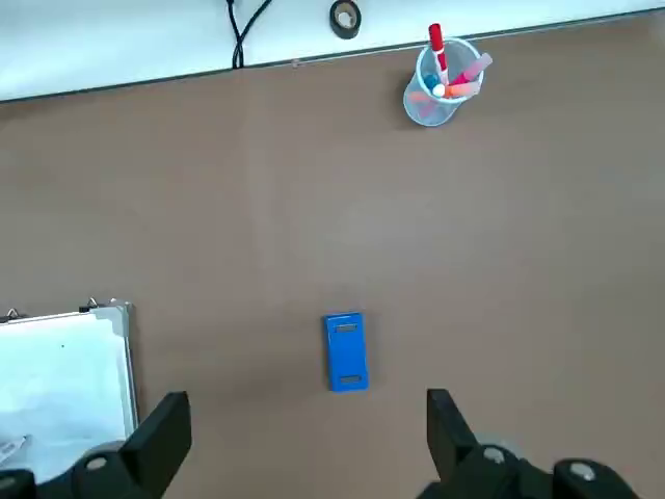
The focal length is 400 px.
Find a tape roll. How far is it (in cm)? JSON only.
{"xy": [347, 31], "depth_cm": 61.6}
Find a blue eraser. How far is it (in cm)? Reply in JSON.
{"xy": [345, 332], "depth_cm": 56.8}
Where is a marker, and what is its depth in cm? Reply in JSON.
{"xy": [483, 61], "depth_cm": 51.3}
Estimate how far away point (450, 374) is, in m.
0.601
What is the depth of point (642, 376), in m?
0.605
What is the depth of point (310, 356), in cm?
60.0
